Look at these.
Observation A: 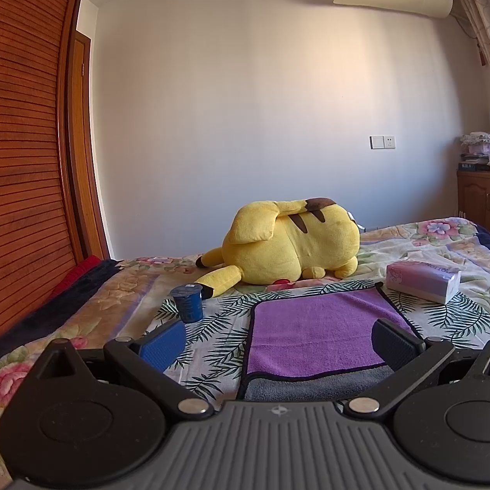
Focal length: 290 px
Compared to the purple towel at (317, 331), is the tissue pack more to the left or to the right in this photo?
Right
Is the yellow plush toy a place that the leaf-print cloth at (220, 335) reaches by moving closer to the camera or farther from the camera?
Farther
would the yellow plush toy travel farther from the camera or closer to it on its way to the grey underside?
Closer
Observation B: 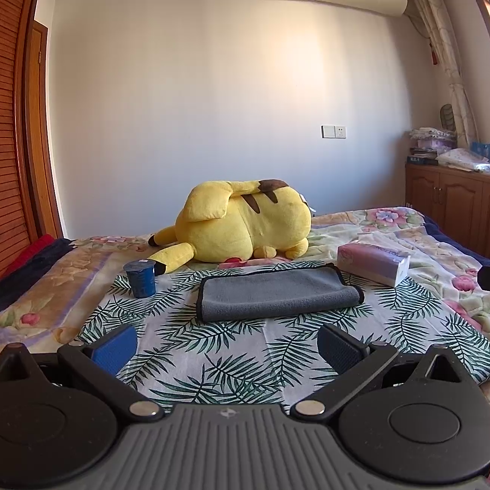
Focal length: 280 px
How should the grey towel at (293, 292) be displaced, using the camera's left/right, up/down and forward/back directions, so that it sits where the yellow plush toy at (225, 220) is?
13.0 cm left; 16.6 cm up; 21.3 cm forward
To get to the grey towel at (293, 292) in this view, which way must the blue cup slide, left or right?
Right
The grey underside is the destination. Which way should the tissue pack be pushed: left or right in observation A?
Left
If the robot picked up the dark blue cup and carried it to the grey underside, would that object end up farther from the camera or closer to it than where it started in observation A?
Closer
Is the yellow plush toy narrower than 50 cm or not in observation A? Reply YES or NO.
YES
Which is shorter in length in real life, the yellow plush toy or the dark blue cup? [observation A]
The dark blue cup
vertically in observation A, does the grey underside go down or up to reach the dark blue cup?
Up
